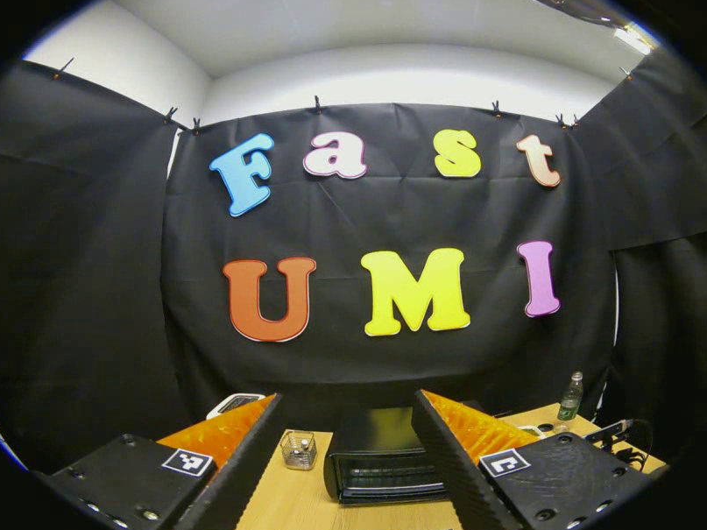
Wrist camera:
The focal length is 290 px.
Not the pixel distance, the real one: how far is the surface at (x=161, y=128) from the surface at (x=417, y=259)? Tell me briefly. Straight-line distance, the surface at (x=161, y=128) to the surface at (x=417, y=259): 110.7 cm.
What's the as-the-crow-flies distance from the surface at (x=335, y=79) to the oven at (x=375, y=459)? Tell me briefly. The 3D distance between the surface at (x=335, y=79) and the oven at (x=375, y=459) comes to 162.0 cm.
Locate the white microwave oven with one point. I don't see any white microwave oven in this image.
